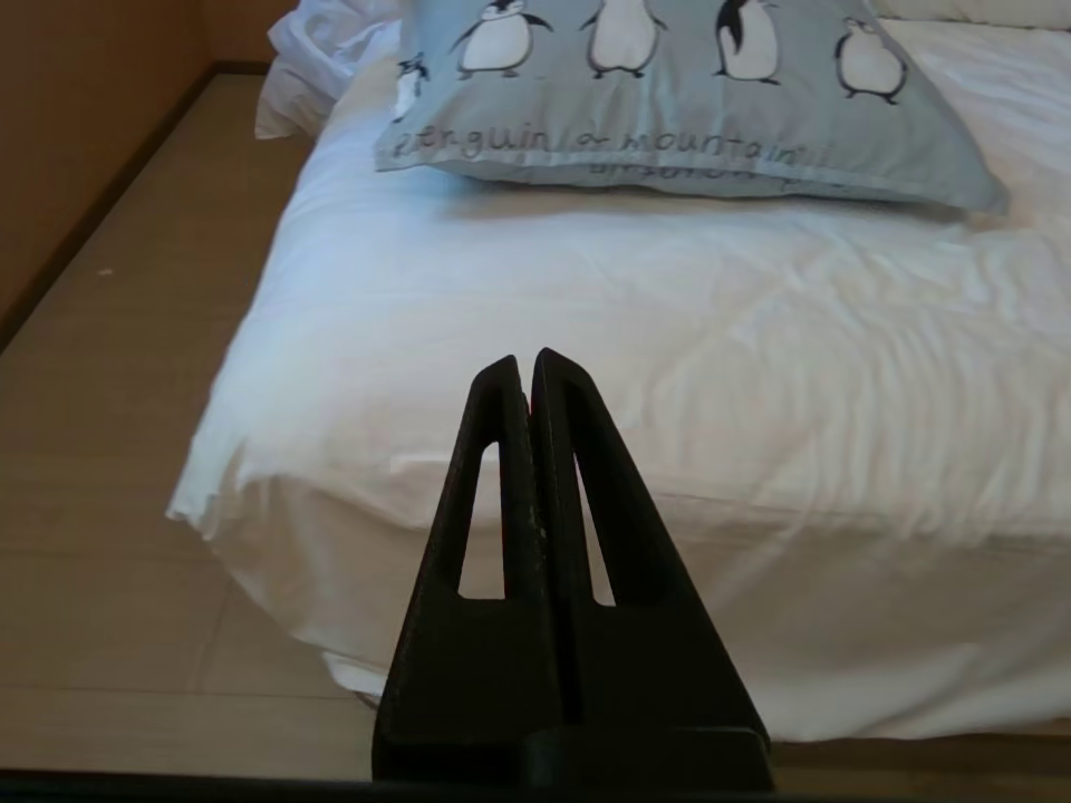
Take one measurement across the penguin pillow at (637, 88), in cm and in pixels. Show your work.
True size ≈ 51.7 cm
Edges: (399, 75), (949, 107)
Size in pixels = √((949 − 399)² + (107 − 75)²) = 551 px
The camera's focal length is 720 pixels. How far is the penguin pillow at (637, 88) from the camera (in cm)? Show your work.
Distance = focal length × true size / size in pixels = 720 × 51.7 / 551 = 67.6 cm
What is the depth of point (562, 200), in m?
0.694
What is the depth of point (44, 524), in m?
1.109
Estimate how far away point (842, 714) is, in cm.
57.8
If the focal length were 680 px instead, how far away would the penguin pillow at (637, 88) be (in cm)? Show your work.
Distance = focal length × true size / size in pixels = 680 × 51.7 / 551 = 63.8 cm
